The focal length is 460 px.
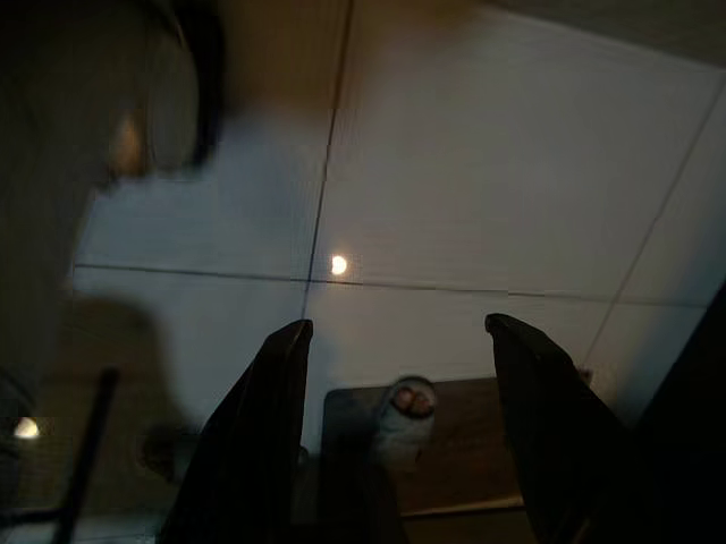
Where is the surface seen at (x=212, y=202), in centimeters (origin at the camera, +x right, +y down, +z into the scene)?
(-19.7, -8.2, 60.7)

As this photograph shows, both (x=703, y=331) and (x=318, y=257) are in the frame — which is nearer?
(x=318, y=257)

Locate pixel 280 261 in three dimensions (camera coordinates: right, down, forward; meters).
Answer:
(-0.118, -0.004, 0.669)

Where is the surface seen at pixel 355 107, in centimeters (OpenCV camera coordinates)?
(-0.7, -20.1, 58.3)

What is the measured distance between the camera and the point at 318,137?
59.2 cm

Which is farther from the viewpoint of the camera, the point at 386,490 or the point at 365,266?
the point at 386,490

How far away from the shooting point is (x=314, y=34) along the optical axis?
0.531m

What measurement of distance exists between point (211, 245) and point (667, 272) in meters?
0.814

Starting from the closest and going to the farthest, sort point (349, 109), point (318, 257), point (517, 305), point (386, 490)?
point (349, 109)
point (318, 257)
point (517, 305)
point (386, 490)

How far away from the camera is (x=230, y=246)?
0.643 meters

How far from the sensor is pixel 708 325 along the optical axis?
912mm

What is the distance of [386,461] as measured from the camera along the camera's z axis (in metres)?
0.906

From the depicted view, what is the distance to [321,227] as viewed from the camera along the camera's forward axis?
2.154 feet

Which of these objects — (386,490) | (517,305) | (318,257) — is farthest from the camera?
(386,490)

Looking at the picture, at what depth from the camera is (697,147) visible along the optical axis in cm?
73.2

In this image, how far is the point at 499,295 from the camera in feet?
2.584

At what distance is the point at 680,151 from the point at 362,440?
74.3cm

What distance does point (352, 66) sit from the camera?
1.830ft

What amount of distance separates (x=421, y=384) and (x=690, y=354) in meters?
0.583

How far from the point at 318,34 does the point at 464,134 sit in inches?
9.19

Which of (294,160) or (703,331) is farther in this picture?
(703,331)

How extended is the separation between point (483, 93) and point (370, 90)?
15.5cm
